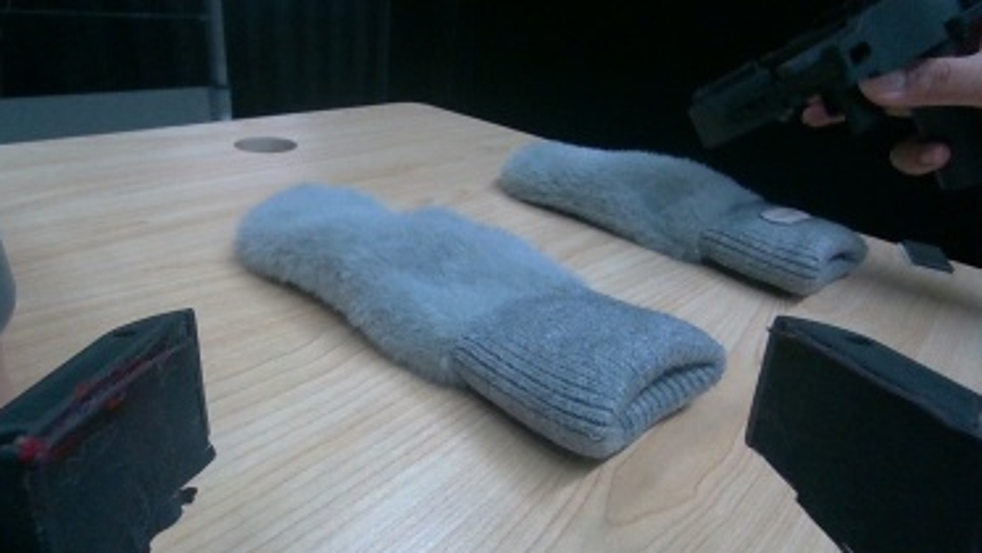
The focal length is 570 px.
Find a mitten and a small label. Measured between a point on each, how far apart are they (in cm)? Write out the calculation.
Mitten: pixel (659, 198), depth ≈ 35.3 cm
Small label: pixel (783, 217), depth ≈ 32.1 cm
Offset in the image plane ≈ 5.9 cm
Depth offset = 35.3 − 32.1 = 3.2 cm
Total distance = √(offset in the image plane² + depth offset²) = √(5.9² + 3.2²) = 6.7 cm
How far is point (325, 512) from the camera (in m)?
0.161
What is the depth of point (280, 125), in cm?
53.2
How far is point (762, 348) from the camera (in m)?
0.260
